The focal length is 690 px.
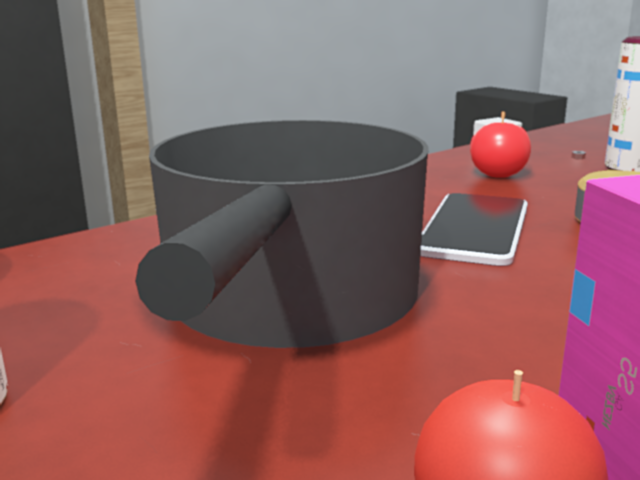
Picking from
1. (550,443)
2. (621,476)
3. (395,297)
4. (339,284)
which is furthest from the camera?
(395,297)

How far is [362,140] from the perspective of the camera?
490mm

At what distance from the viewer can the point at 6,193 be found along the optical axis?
2.082 metres

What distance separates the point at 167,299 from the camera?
186 mm

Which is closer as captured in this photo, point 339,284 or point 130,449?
point 130,449

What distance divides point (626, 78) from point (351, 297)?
0.457 m

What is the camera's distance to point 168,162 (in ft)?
1.461

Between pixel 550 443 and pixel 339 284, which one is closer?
pixel 550 443

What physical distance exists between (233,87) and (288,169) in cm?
221.6

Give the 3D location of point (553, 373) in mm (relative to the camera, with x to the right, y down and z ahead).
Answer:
(120, 69, 353)

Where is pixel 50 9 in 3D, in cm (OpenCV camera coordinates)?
(-79.2, -67.7, 201.9)

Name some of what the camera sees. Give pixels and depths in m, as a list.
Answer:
- pot (320,247): 0.361 m

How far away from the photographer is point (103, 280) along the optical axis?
0.471 meters

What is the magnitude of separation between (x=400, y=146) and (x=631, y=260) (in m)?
0.238

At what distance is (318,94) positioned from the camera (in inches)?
107.69

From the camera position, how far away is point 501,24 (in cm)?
283.2

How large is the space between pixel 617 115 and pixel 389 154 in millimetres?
344

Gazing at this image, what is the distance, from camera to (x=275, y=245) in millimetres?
358
